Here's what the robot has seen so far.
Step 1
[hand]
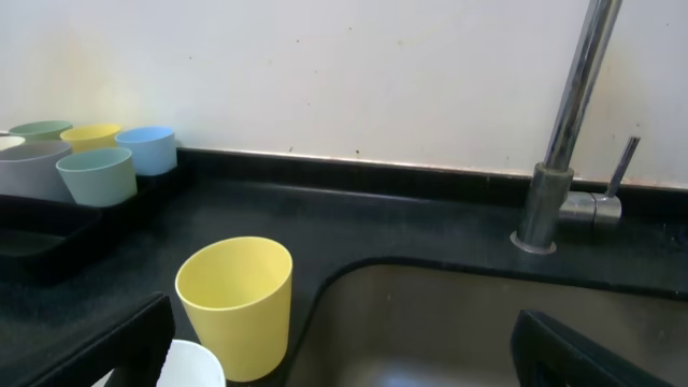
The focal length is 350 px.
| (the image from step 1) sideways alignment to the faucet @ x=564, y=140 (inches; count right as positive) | +8 |
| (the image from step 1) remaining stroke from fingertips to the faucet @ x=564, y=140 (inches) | 10 |
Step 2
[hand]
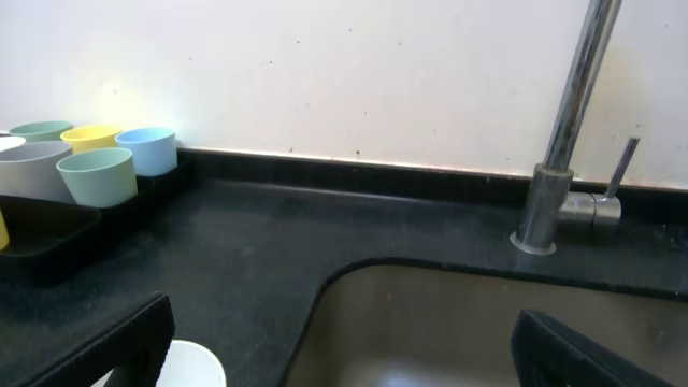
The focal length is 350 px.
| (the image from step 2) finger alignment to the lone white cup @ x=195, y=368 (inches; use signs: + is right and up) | [-4, -6] |
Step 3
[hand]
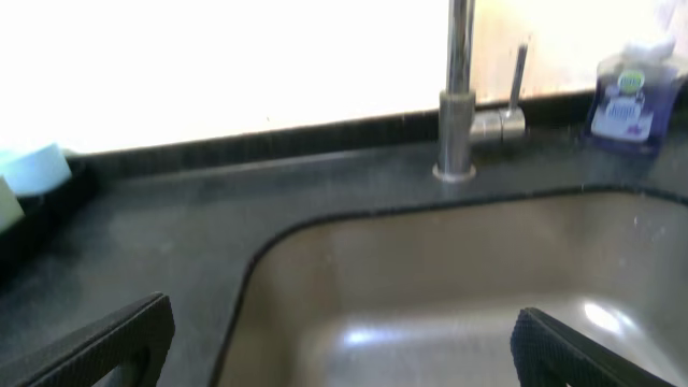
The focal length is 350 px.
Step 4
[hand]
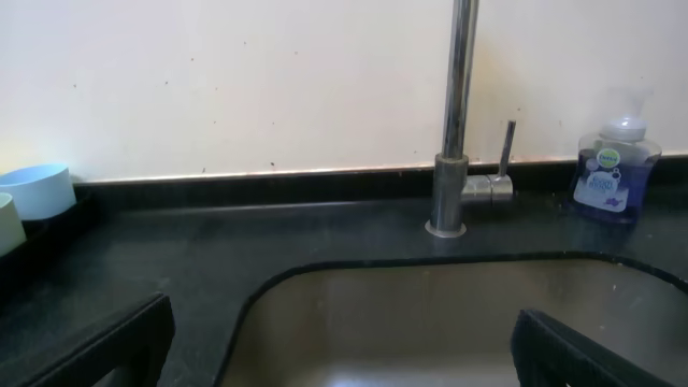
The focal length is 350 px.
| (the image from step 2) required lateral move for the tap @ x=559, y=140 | right |
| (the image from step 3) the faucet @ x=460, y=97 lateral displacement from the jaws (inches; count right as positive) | +4 |
